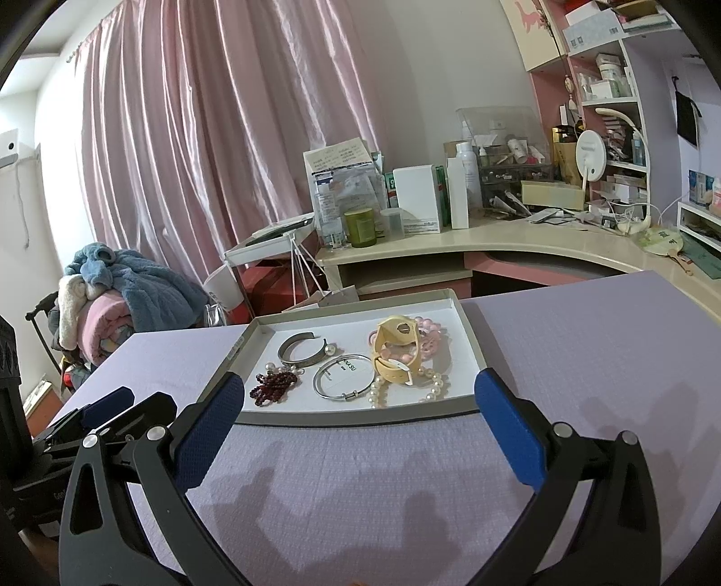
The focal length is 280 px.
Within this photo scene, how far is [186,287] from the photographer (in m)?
1.088

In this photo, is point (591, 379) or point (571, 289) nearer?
point (591, 379)

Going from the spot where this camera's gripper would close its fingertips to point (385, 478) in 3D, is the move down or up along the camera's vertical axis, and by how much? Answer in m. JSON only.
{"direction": "down", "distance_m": 0.103}

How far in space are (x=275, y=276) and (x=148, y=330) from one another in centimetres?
56.9

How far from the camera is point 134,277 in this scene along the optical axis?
0.822 m

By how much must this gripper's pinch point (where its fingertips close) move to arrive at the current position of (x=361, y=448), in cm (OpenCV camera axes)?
(0.0, 9.3, 7.7)

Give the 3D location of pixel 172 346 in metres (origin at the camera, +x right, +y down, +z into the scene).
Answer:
(-0.359, 0.102, 0.437)

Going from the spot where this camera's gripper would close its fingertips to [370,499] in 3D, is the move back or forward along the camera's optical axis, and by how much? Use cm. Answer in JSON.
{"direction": "forward", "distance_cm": 3.2}

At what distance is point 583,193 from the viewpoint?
61.6 centimetres

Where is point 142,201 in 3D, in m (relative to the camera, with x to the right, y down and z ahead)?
(-1.064, -0.446, 0.991)

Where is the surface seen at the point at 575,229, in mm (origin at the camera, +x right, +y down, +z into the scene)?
(577, -172, 566)

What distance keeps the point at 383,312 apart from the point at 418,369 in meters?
0.126

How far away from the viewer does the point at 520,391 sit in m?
0.214

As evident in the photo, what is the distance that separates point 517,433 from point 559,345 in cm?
25.1

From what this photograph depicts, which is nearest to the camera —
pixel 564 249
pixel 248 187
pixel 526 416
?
pixel 526 416

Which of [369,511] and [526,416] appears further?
[369,511]

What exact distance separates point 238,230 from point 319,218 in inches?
18.68

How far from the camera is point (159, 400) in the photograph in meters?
0.109

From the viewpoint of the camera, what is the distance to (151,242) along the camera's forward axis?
1081mm

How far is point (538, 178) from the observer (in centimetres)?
77.3

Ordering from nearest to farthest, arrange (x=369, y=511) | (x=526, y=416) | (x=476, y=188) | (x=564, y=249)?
(x=526, y=416) < (x=369, y=511) < (x=564, y=249) < (x=476, y=188)

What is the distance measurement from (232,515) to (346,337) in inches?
10.01

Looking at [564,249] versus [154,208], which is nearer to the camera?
[564,249]

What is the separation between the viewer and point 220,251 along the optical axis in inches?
40.53

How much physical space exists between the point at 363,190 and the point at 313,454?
662 millimetres

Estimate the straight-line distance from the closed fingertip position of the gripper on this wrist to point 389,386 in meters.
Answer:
0.147

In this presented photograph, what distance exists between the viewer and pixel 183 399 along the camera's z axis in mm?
297
